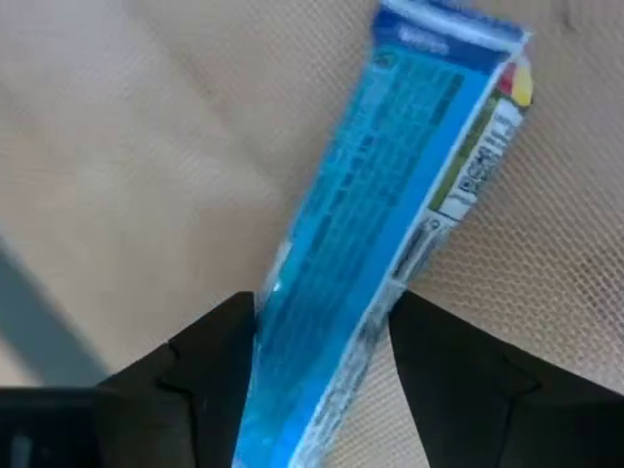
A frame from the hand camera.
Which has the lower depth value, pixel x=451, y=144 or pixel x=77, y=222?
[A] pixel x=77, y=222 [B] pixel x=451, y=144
B
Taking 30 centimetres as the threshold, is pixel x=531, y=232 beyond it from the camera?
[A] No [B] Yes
A
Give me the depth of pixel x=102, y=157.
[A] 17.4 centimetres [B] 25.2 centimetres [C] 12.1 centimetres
C
